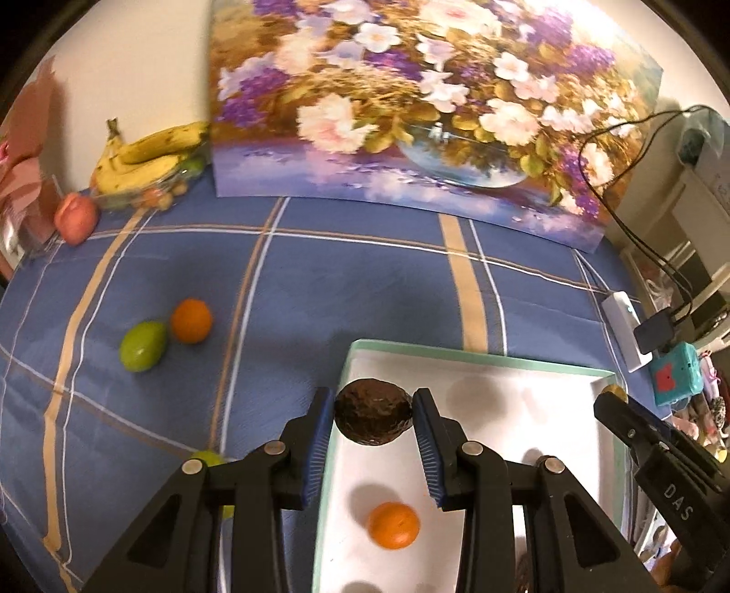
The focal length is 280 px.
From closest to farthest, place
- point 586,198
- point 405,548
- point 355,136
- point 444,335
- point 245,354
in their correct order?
point 405,548 → point 245,354 → point 444,335 → point 355,136 → point 586,198

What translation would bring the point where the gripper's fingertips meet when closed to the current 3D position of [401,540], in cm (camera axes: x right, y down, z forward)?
(2.1, 10.5, 0.7)

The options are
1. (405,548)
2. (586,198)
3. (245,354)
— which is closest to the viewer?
(405,548)

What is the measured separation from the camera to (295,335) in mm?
227

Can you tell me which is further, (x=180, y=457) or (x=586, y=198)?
(x=586, y=198)

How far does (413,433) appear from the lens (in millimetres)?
200

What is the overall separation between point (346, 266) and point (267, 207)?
0.440 ft

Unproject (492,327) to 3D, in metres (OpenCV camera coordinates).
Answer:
(0.118, 0.007, 0.250)

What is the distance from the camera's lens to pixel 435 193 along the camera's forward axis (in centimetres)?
31.3

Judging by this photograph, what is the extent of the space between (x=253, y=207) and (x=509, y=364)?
1.065ft

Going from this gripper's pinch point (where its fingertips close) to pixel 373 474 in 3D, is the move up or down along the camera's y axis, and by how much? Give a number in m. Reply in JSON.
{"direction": "down", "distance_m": 0.077}

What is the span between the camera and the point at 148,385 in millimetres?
184

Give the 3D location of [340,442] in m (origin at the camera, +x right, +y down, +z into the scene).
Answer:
(-0.021, 0.089, 0.190)

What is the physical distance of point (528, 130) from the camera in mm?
235

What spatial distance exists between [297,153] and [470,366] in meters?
0.290

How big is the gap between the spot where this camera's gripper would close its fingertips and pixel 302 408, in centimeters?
9.2

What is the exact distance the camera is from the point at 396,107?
0.234 m

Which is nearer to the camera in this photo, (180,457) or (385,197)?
(180,457)

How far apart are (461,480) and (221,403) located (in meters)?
0.191

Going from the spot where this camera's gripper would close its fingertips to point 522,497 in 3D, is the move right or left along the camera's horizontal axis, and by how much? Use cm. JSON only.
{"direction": "right", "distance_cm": 4.4}

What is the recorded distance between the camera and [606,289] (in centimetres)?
32.6

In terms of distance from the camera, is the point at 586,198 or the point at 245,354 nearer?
the point at 245,354

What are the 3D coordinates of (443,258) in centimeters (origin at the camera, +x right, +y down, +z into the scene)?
(8.0, -6.7, 28.9)

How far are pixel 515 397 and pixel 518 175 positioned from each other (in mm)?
266

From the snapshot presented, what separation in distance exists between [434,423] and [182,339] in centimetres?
21.0

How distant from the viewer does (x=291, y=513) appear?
0.528 feet

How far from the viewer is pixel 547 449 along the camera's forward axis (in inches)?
7.93
